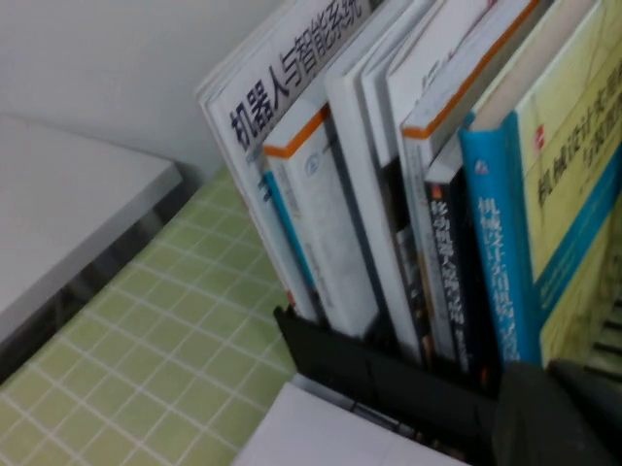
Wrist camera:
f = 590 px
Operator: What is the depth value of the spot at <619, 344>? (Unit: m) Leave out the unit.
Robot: 0.468
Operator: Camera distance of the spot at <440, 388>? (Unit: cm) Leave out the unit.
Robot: 37.8
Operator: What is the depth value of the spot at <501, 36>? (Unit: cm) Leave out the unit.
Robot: 32.2
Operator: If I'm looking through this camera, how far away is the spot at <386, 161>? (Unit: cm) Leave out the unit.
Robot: 32.3
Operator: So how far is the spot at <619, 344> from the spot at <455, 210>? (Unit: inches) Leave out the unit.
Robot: 10.1
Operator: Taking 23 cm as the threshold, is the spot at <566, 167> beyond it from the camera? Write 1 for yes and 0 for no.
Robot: 1
